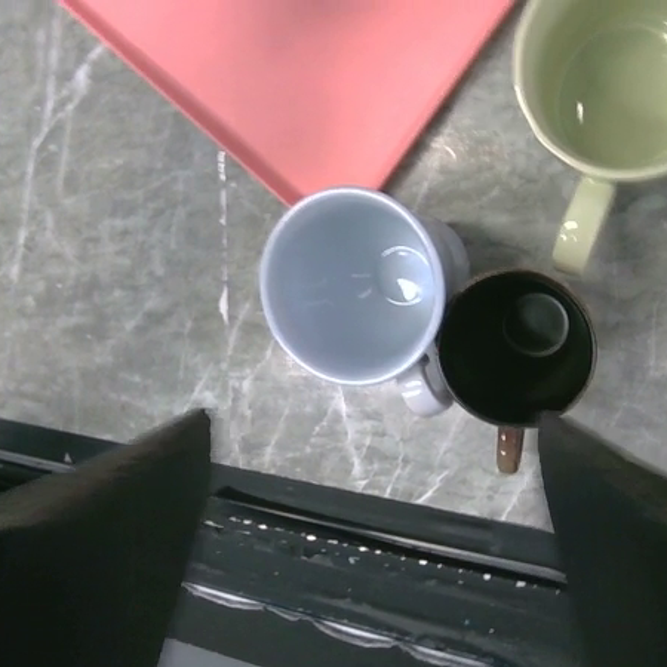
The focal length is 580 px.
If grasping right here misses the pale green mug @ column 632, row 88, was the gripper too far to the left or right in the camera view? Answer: left
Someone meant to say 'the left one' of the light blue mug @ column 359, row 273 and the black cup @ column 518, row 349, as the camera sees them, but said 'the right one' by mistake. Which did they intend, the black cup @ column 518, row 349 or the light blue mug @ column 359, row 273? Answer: the light blue mug
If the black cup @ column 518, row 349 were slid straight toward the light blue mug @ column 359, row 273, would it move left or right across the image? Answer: left
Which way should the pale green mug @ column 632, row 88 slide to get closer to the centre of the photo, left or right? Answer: left
